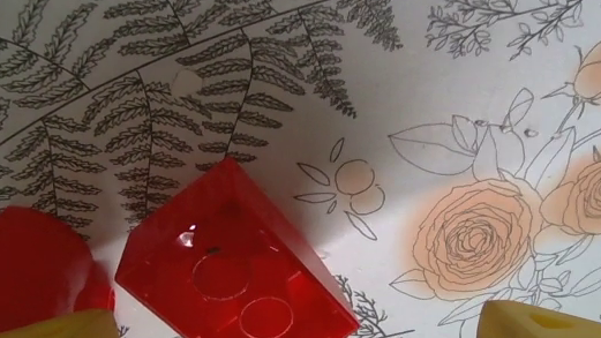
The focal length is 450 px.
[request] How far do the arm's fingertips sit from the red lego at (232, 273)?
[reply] Around 0.017 m, I'd say.
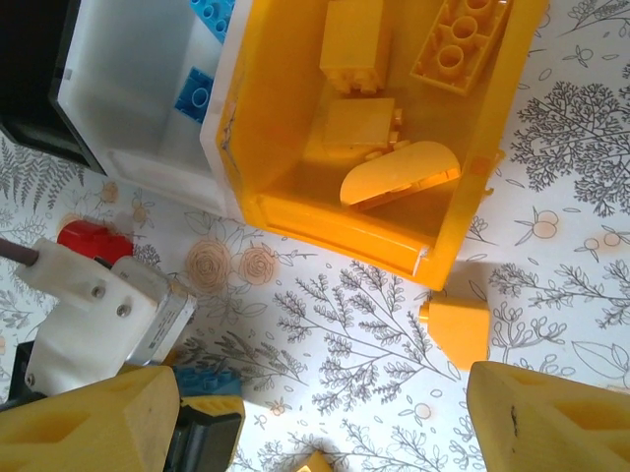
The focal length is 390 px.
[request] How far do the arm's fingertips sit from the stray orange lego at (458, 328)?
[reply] Around 0.118 m, I'd say.
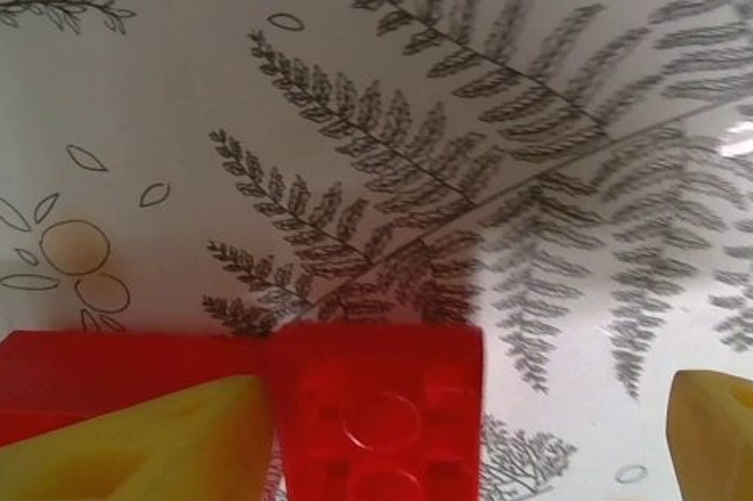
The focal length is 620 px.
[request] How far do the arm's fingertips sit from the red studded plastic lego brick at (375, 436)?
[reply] Around 0.016 m, I'd say.
